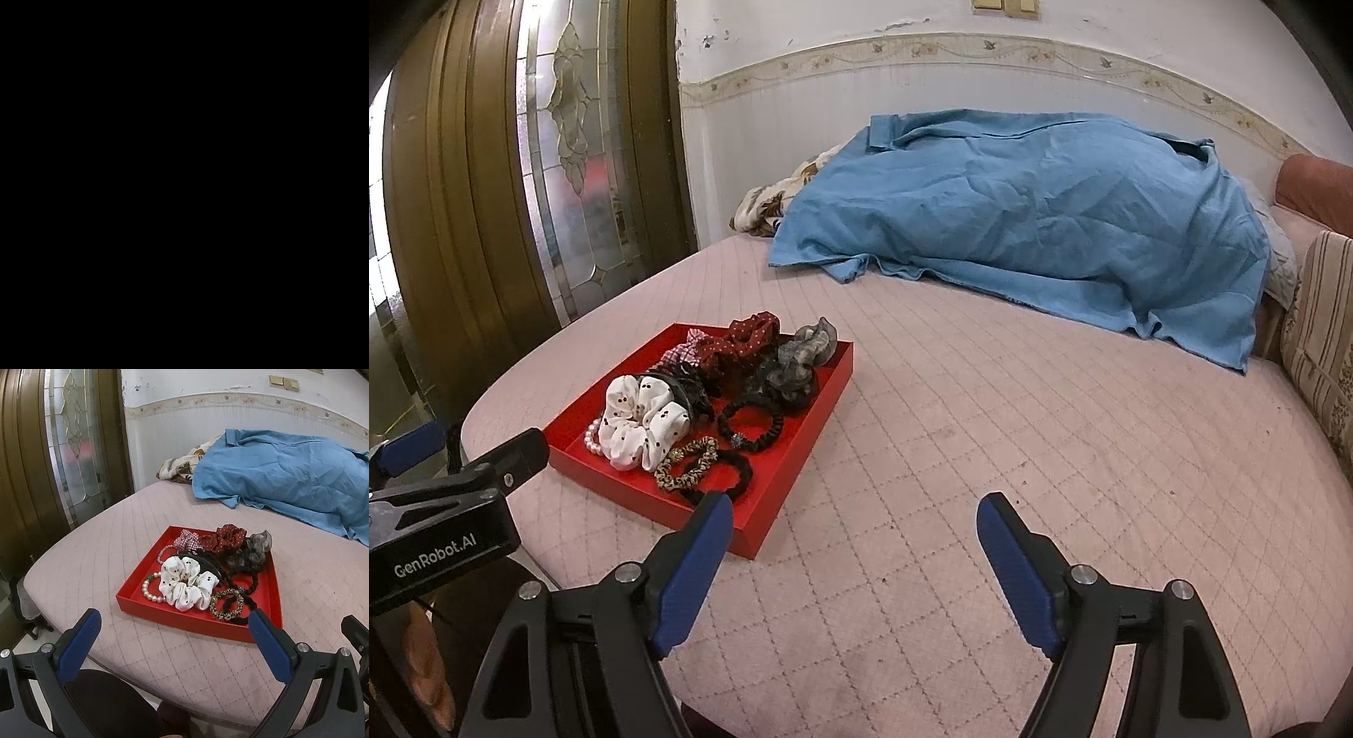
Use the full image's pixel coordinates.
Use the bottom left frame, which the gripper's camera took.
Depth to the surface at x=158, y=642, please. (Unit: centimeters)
22 centimeters
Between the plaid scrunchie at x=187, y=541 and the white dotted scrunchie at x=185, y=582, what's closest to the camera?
The white dotted scrunchie
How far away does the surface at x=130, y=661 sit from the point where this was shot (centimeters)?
20 centimeters
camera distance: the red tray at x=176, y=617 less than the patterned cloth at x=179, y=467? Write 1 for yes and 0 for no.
1
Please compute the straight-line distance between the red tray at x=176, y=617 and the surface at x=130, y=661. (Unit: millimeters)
93 millimeters
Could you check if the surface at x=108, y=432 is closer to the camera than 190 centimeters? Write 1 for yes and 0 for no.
1
